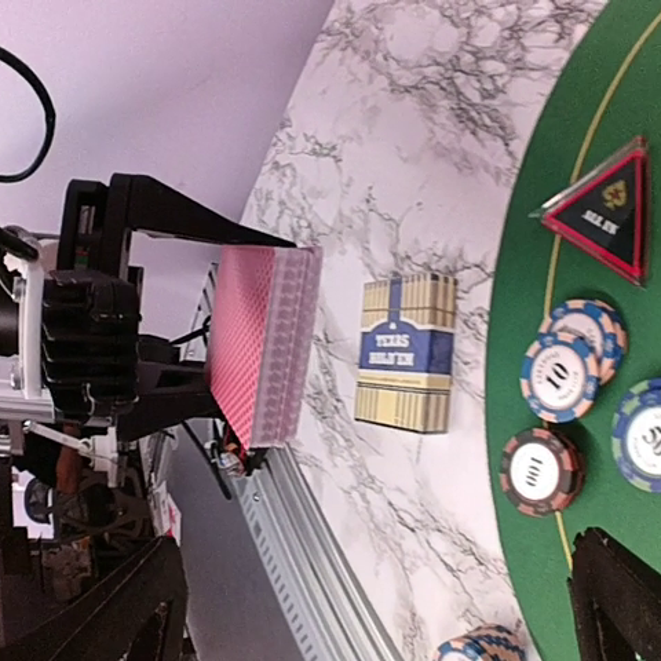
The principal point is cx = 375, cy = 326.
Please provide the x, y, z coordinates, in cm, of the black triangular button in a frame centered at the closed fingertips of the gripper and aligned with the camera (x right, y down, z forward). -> (10.0, -10.3, 10.1)
